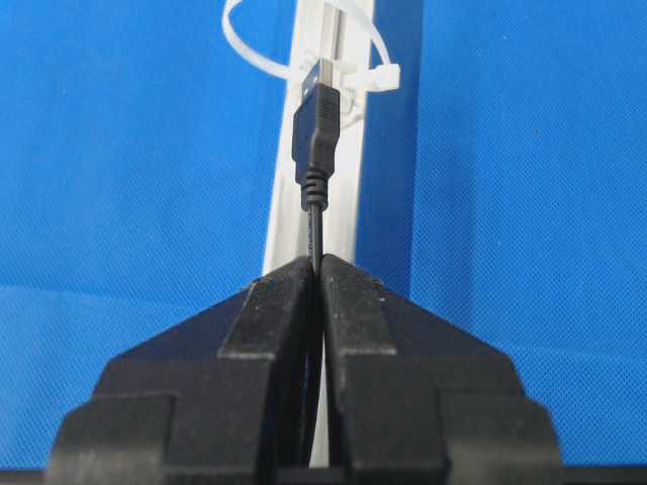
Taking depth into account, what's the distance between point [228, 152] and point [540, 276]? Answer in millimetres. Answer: 128 mm
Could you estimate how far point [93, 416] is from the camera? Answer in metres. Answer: 0.068 m
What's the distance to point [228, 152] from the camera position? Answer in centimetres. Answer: 25.8 cm
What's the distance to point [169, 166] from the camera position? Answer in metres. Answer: 0.255 m
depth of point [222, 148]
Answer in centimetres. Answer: 25.8 cm
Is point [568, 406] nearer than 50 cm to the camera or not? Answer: Yes
